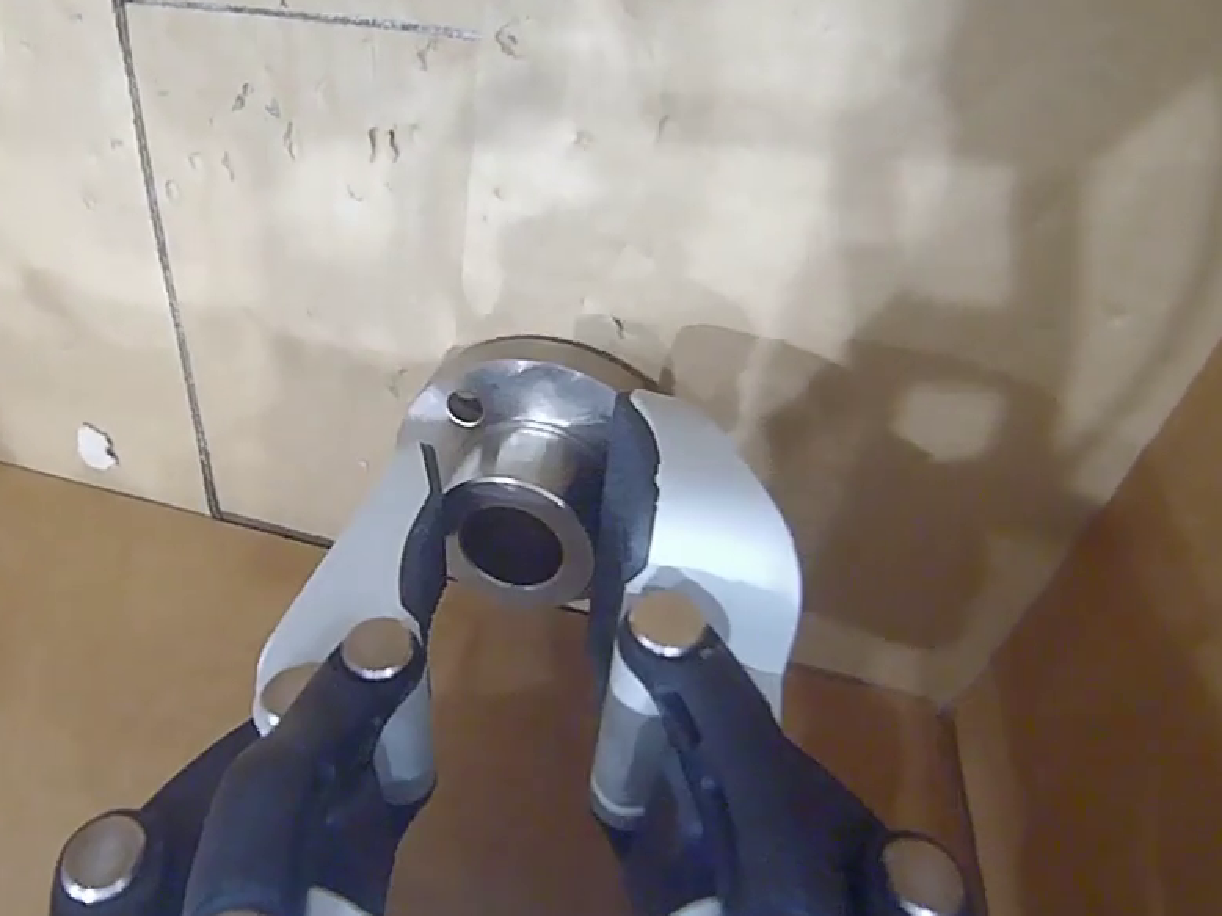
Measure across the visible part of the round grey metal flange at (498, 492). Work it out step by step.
Real size ≈ 4.9 cm
Endpoints: (471, 584), (545, 338)
Size in pixels = √((545 − 471)² + (584 − 338)²) = 257 px
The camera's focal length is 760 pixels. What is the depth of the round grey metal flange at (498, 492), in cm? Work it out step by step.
Depth = focal length × real size / size in pixels = 760 × 4.9 / 257 = 14.5 cm
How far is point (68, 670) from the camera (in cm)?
16.0
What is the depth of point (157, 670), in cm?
16.3
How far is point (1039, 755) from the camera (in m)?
0.146
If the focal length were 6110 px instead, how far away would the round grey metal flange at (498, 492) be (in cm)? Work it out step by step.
Depth = focal length × real size / size in pixels = 6110 × 4.9 / 257 = 116.5 cm
